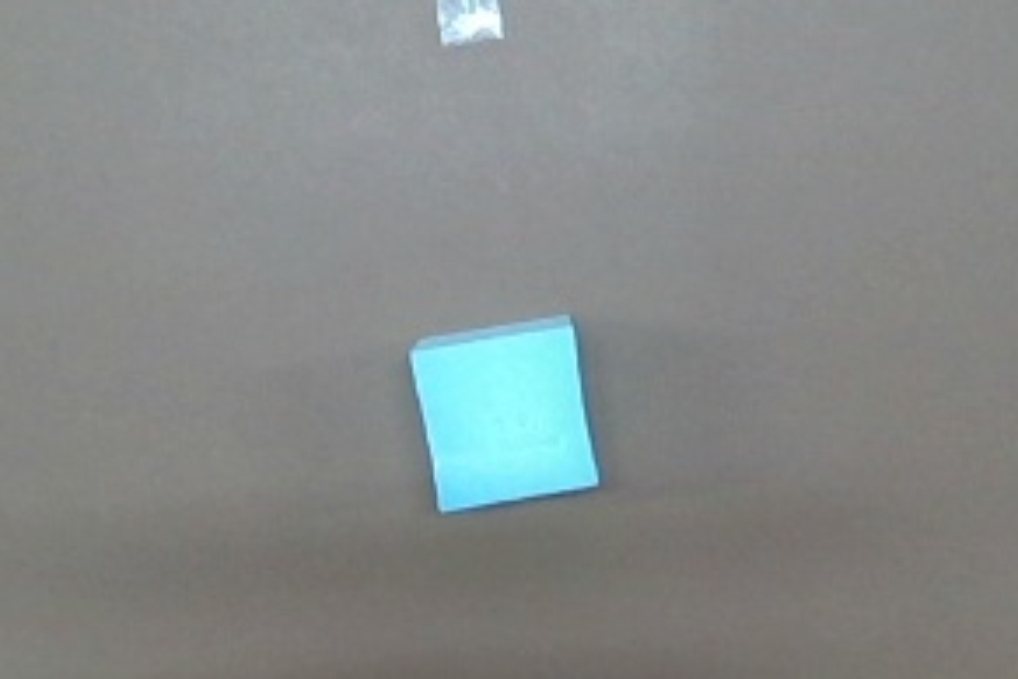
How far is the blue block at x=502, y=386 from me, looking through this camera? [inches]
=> 19 in.
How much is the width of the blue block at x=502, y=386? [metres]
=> Roughly 0.06 m.
